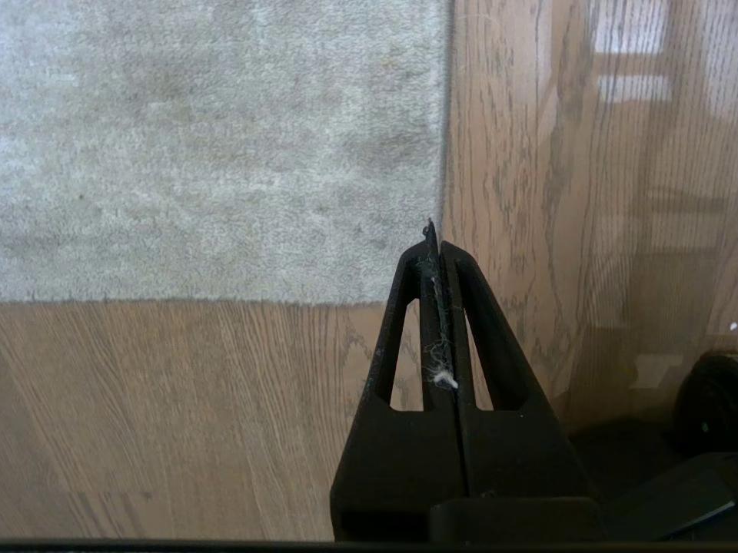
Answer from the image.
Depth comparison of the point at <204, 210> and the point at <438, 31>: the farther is the point at <204, 210>.
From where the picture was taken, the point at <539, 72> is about 41.4 cm away.
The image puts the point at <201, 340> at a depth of 54.9 cm.
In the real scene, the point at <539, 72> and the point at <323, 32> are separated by 18.2 cm, point to point.
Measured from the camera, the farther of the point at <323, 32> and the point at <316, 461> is the point at <316, 461>.
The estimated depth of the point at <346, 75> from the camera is 41.4 cm.
